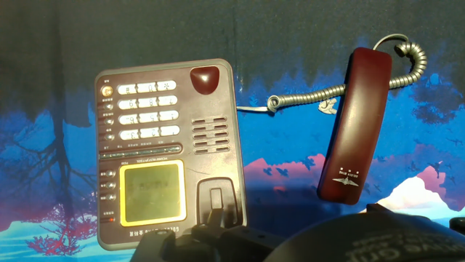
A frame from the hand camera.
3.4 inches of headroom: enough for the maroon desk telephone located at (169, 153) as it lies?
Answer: Yes.
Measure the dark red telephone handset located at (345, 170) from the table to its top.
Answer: It stands 1.4 inches high.
